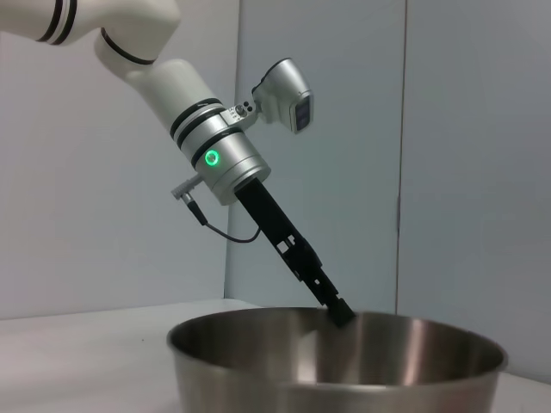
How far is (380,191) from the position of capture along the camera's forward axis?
0.754 meters

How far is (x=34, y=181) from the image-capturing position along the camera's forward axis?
0.789 metres

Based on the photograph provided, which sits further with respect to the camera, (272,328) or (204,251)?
(204,251)

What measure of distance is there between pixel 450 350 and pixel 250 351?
169 mm

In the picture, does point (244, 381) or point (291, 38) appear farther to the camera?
point (291, 38)

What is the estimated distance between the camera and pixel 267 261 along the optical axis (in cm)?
94.6

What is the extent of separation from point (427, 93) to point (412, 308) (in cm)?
29.0

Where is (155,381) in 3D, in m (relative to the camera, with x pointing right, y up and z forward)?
(-0.129, -0.179, 0.540)

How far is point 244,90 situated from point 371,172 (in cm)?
36.8

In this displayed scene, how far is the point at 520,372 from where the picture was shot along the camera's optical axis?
592 mm

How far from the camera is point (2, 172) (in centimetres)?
75.8

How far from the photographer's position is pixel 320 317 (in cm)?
47.7

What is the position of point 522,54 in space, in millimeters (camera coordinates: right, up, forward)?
(277, 176, 605)

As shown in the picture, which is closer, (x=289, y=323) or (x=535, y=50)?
(x=289, y=323)

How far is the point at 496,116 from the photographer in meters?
0.625

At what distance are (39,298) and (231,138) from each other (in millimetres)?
506

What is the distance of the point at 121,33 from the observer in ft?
1.472

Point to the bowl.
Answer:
[344, 379]
